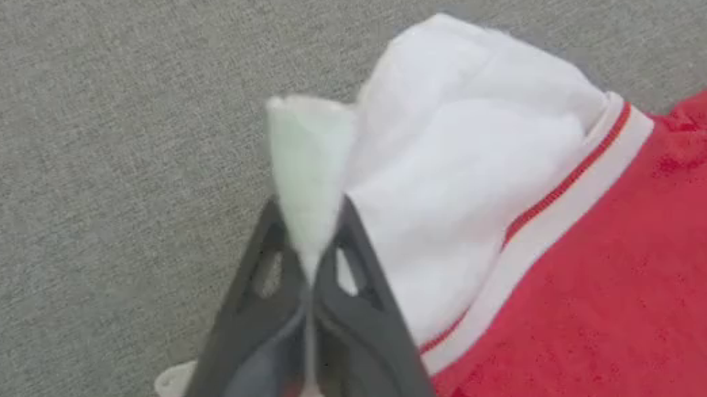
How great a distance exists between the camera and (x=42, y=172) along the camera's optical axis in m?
0.196

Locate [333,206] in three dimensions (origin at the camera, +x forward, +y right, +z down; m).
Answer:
(0.090, -0.003, 0.001)

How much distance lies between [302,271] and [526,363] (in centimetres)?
11.6

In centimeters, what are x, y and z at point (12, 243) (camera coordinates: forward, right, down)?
(18.8, -10.2, 1.3)

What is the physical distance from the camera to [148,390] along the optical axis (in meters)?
0.177

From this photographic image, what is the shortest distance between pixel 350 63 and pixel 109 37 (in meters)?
0.083

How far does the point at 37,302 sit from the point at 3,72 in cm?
8.3

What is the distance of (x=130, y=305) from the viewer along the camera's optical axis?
0.184m

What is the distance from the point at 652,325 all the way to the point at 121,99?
0.173 metres

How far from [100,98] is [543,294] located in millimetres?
149

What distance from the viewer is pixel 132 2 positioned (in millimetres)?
223

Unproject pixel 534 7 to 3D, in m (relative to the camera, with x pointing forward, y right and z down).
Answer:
(0.229, 0.061, -0.066)

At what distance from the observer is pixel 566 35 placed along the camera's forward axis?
0.226 meters

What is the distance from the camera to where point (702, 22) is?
0.232 meters

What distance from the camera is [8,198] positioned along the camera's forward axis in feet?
0.632

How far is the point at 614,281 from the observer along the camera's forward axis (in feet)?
0.645

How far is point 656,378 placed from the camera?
0.189 meters

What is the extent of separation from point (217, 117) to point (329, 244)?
0.128 meters
